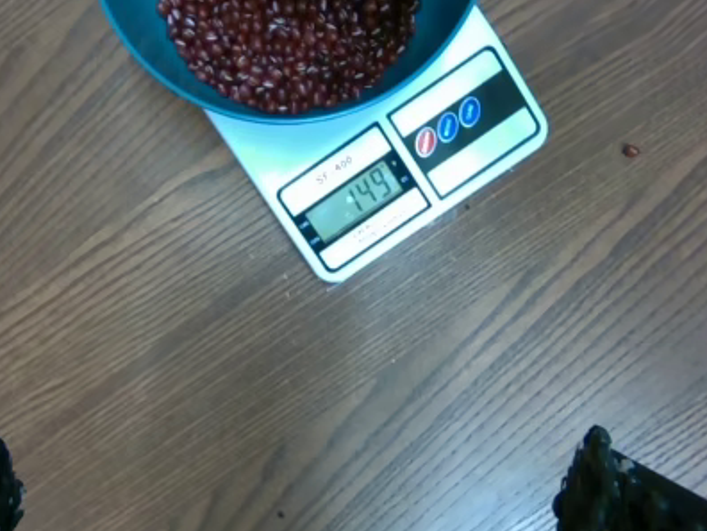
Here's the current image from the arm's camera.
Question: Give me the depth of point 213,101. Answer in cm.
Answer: Maybe 24.9 cm.

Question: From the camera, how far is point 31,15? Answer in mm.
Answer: 326 mm or so.

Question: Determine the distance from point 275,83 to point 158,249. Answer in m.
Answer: Around 0.125 m, point to point.

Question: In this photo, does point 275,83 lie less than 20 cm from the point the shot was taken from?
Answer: no

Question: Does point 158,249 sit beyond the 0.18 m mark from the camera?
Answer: yes

